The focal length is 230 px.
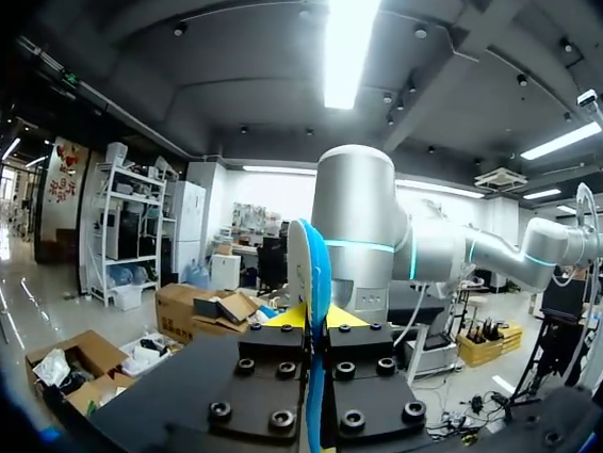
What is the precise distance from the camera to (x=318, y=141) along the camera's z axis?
184.60 inches

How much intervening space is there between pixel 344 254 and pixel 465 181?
5.803 m

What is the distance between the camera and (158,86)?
256.4 cm

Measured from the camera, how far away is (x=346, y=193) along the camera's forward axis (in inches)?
8.67

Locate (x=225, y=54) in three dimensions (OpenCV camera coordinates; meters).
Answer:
(-1.098, -2.330, 2.295)

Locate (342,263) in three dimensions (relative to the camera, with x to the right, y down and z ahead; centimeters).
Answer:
(3.8, 3.5, 20.6)

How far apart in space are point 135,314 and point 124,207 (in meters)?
1.465

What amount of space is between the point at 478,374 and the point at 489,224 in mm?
5315

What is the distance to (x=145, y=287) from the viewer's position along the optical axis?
8.892ft

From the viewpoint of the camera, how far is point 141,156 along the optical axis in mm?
3496

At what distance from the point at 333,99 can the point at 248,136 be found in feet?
10.788

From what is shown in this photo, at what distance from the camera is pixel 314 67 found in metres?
2.544

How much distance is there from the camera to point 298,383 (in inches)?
2.41

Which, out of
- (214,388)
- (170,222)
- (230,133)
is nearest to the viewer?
(214,388)

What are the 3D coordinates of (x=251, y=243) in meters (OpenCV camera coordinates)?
(-1.143, 0.392, 5.100)

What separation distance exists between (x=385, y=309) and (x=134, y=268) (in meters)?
3.585

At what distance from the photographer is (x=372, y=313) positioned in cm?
20.1

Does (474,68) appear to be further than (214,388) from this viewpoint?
Yes

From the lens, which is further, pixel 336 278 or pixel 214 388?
pixel 214 388

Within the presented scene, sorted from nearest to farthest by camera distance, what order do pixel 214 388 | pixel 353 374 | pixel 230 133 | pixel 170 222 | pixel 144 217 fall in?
pixel 353 374
pixel 214 388
pixel 144 217
pixel 170 222
pixel 230 133

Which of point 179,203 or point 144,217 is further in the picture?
point 179,203

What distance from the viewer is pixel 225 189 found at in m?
5.286

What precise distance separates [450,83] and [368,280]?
2.797 metres
